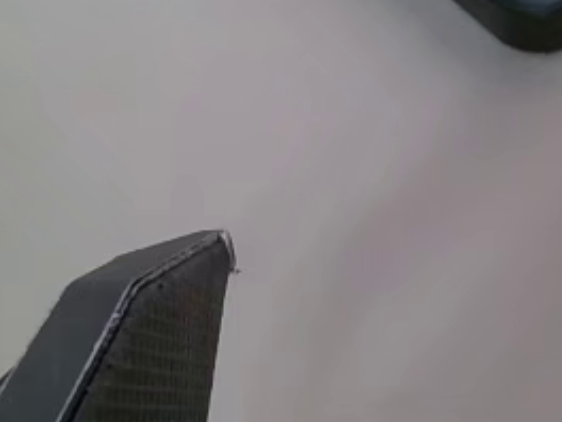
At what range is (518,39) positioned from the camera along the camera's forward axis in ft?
0.590

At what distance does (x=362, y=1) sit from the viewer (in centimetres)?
20.4

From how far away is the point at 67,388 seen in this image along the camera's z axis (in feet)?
0.220

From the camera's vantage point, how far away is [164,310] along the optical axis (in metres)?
0.082

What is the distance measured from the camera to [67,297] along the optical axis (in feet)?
0.262

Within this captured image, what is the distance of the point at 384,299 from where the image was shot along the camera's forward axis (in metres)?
0.152

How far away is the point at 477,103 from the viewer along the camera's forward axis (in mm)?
178

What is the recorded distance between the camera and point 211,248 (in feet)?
0.320
